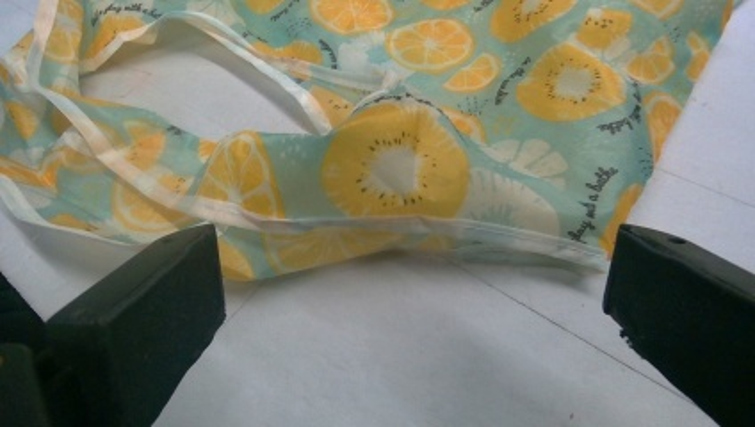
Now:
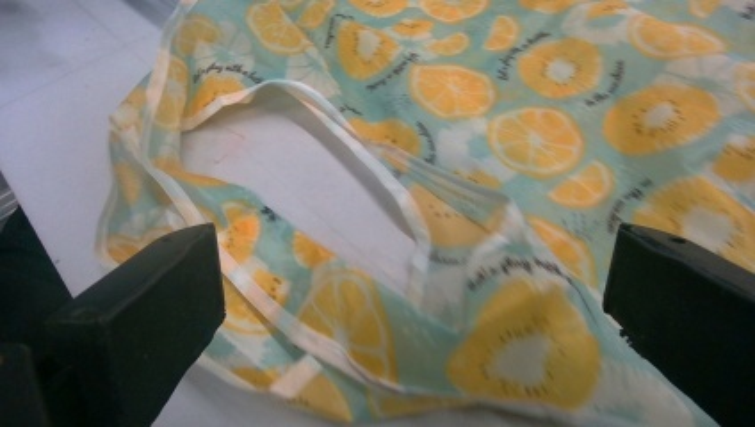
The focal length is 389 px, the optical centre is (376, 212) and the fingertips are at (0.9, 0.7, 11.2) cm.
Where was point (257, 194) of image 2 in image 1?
[163, 116]
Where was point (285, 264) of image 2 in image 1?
[190, 166]
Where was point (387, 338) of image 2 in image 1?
[269, 172]
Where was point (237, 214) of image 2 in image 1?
[141, 132]
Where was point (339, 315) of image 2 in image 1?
[230, 175]
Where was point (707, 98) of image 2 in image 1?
out of view
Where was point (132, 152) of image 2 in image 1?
[23, 84]
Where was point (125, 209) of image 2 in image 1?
[20, 141]
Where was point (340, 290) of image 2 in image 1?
[230, 152]
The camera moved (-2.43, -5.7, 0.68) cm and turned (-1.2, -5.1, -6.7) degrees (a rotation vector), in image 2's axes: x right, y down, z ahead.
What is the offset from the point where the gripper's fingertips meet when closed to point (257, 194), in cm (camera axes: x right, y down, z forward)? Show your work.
Same point in image 1: (163, 116)
Lens distortion: small
Without the rotation = (163, 116) rotated by (1.2, 5.1, 6.7) degrees = (217, 90)
Parallax in y = 90 - 194 = -104 px
Pixels from centre = 90 - 212 = -122 px
Depth = (focal length * move down - pixels from centre * move ahead) / parallax = (389 * (-5.7) - (-122) * 0.68) / (-104) = (-2217.3 - (-82.96)) / (-104) = -2134.34 / (-104) = 20.5 cm
Right of the camera = (x - centre x) * depth / focal length = (257 - 376) * 20.5 / 389 = -6.3 cm
Down from the camera = (y - centre y) * depth / focal length = (194 - 212) * 20.5 / 389 = -0.9 cm
Offset = (right, down, depth) - fingertips = (-6.3, -0.9, 20.5) - (0.9, 0.7, 11.2) = (-7.2, -1.6, 9.3) cm
Between the fingers? no
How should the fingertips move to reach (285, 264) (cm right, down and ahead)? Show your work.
Same point in image 1: (190, 166)
Lens distortion: small
Without the rotation = (190, 166) rotated by (1.2, 5.1, 6.7) degrees = (237, 141)
Parallax in y = 141 - 264 = -123 px
Pixels from centre = 141 - 212 = -71 px
Depth = (focal length * move down - pixels from centre * move ahead) / parallax = (389 * (-5.7) - (-71) * 0.68) / (-123) = (-2217.3 - (-48.28)) / (-123) = -2169.02 / (-123) = 17.6 cm
Right of the camera = (x - centre x) * depth / focal length = (285 - 376) * 17.6 / 389 = -4.1 cm
Down from the camera = (y - centre y) * depth / focal length = (264 - 212) * 17.6 / 389 = 2.4 cm
Offset = (right, down, depth) - fingertips = (-4.1, 2.4, 17.6) - (0.9, 0.7, 11.2) = (-5.0, 1.7, 6.4) cm
Between the fingers? no
